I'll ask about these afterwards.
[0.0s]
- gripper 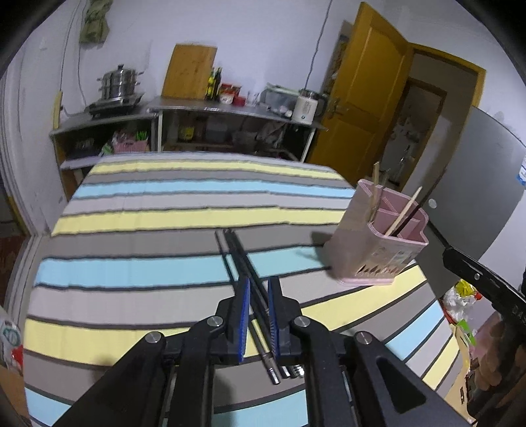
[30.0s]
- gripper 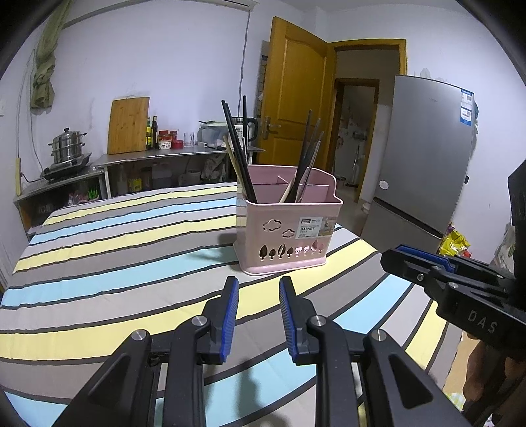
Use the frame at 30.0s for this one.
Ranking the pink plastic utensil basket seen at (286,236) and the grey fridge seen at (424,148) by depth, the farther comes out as the grey fridge.
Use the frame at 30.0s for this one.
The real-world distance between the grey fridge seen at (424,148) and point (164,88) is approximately 1.790 m.
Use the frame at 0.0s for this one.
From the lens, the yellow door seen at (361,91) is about 1.189 m away.
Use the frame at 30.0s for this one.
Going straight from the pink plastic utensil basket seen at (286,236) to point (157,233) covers 0.248 m.
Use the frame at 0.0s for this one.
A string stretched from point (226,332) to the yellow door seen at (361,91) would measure 1.808 m.
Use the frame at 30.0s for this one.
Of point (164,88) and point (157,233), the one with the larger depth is point (164,88).
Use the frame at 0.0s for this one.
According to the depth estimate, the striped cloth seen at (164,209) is 0.326 m from the camera.
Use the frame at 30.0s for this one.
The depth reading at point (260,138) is 1.484 m.
